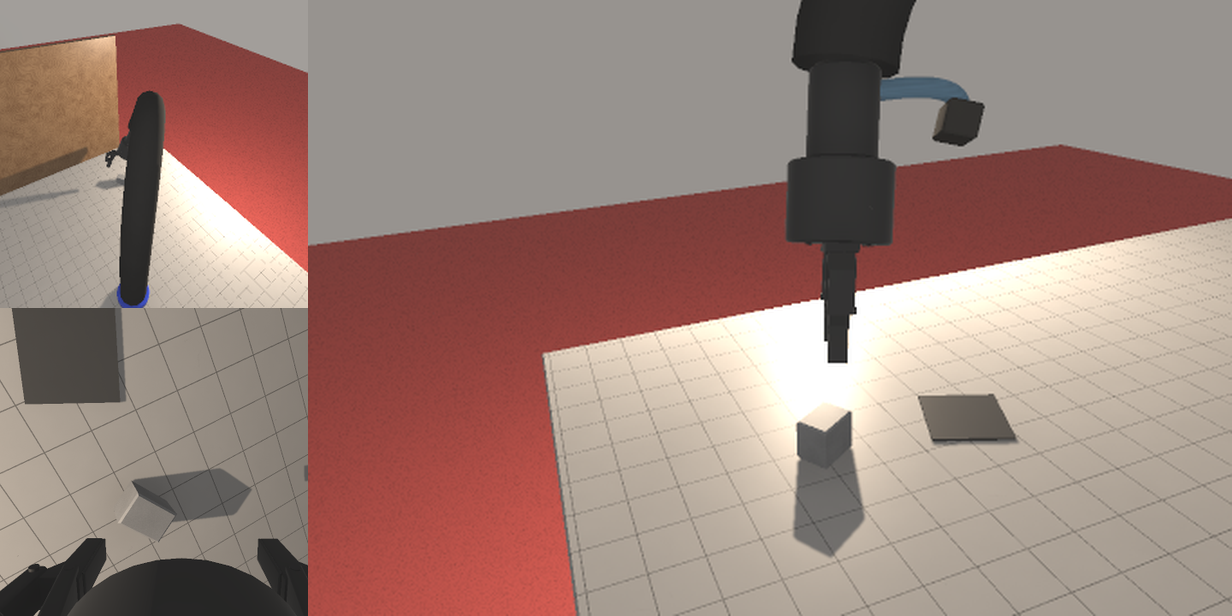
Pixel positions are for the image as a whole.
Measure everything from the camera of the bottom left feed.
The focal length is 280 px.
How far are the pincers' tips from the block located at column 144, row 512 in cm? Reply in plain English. Distance from the fingertips to the block located at column 144, row 512: 5.9 cm.
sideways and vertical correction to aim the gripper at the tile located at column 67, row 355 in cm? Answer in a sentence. You point straight at the tile located at column 67, row 355 after moving 7.9 cm to the left and 11.3 cm up.
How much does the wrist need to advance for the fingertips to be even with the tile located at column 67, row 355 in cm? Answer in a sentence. Along the gripper's pointing direction, the tile located at column 67, row 355 lies ahead of the fingertips by 6.1 cm.
